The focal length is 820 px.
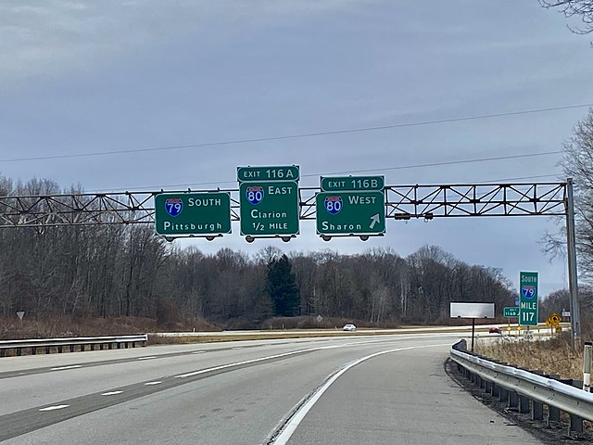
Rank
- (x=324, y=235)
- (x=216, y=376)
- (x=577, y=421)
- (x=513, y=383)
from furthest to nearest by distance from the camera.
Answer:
1. (x=324, y=235)
2. (x=216, y=376)
3. (x=513, y=383)
4. (x=577, y=421)

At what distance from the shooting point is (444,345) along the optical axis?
6647 centimetres

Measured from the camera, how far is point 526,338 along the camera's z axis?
32.4 meters

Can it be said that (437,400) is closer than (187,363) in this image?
Yes

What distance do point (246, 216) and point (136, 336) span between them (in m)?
20.8

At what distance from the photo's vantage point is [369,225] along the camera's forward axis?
38045 mm

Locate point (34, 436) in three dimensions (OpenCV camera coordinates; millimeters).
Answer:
(-3630, 2961, 11331)

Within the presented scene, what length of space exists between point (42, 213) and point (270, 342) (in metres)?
30.5

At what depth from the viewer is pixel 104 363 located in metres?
31.2

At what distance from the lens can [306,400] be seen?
698 inches

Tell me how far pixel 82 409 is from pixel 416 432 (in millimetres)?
6183

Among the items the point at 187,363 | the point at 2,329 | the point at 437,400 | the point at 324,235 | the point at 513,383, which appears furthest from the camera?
the point at 2,329

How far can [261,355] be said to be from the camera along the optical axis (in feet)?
137

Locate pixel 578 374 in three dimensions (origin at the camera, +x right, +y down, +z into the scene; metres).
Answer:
(6.58, 3.53, 19.21)

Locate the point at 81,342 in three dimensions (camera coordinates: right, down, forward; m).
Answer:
(-12.00, 6.68, 45.54)

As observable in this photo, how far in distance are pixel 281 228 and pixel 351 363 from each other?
7.16 m

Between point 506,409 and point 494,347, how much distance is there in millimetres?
18491

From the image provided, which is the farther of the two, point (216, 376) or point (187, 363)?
point (187, 363)

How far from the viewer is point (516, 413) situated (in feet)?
51.4

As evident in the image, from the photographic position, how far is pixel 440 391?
2128 cm

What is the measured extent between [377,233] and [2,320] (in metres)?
36.7

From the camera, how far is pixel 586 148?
49.5 m
